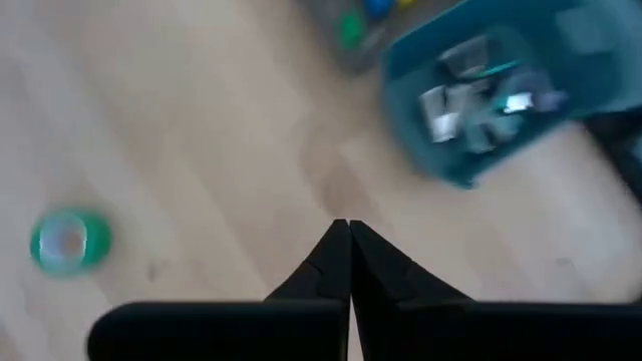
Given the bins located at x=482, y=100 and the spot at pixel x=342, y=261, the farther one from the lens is the bins located at x=482, y=100.
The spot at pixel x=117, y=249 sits thirty-three centimetres from the camera.
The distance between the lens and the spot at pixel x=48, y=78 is thirty-four centimetres.
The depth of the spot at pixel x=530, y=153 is thirty-six centimetres.
